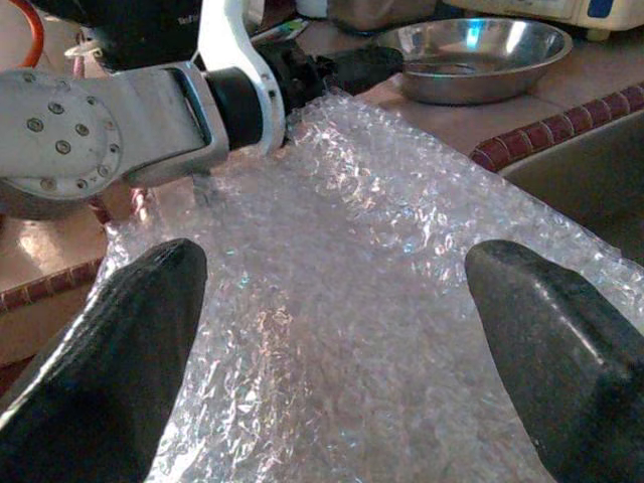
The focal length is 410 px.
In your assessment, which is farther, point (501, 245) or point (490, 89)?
point (490, 89)

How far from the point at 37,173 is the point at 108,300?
0.130 meters

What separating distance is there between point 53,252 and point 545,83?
1.646 feet

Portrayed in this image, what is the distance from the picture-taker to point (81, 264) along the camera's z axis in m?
0.408

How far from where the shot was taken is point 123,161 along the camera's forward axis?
0.615 ft

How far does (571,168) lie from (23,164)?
1.090 ft

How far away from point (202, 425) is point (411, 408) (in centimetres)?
5.9

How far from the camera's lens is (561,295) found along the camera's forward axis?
0.067m

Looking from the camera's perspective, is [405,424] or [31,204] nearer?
[405,424]

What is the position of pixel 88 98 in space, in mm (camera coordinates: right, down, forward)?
(-104, -62, 181)

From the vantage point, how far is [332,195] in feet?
0.612

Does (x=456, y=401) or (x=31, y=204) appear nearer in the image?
(x=456, y=401)

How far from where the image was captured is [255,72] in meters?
0.224

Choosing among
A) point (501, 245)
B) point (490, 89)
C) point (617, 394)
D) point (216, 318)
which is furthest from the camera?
point (490, 89)

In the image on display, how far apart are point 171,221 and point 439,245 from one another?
0.133m

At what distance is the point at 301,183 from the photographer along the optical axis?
0.202 m

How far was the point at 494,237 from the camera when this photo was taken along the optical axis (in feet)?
0.465

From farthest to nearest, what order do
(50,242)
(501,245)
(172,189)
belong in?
(50,242) → (172,189) → (501,245)

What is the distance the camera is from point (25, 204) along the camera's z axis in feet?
0.549

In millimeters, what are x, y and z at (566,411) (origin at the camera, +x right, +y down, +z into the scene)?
(39, 28, 63)

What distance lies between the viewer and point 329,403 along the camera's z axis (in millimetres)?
111

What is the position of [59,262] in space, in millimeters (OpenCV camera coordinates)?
(-268, 28, 417)

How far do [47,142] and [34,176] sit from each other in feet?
0.052
